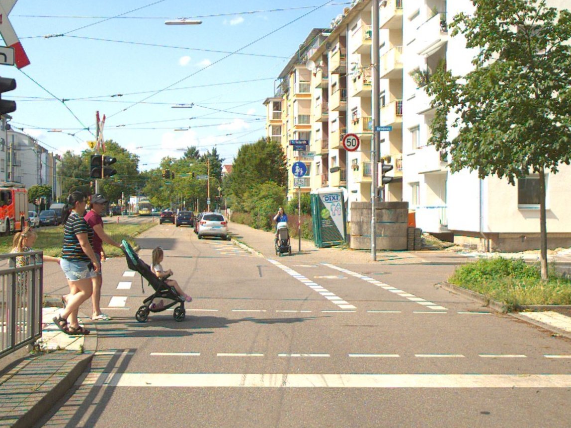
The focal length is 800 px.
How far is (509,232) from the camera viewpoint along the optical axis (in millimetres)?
31899

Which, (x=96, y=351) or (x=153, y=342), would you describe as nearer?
(x=96, y=351)

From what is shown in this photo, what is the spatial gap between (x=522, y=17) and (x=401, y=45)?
1119 inches

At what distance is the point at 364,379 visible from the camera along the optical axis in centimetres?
721

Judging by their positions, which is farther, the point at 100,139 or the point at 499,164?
the point at 100,139

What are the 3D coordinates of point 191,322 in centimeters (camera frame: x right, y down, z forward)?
(-127, 139, 1073)

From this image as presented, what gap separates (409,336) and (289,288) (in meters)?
6.37

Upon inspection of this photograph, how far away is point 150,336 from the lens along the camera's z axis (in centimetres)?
955

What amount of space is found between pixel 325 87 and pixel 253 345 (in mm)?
61451

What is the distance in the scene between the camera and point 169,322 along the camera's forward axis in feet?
34.9

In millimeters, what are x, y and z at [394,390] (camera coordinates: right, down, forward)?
(901, 1394, 6725)

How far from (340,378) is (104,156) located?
20.6 m

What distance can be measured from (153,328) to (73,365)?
300 centimetres

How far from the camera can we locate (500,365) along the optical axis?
782cm

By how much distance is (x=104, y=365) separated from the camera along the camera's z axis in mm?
7786

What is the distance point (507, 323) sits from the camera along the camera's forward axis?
36.5ft

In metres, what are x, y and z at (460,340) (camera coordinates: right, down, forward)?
(2.04, 1.41, 9.47)

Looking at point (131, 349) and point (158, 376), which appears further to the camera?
point (131, 349)

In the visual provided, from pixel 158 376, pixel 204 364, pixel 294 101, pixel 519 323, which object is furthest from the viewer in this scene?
pixel 294 101

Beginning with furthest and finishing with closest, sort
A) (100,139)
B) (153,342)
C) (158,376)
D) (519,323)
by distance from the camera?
(100,139)
(519,323)
(153,342)
(158,376)

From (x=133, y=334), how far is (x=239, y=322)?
1.70 meters

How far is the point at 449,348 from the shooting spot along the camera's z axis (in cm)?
895

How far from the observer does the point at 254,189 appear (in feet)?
248
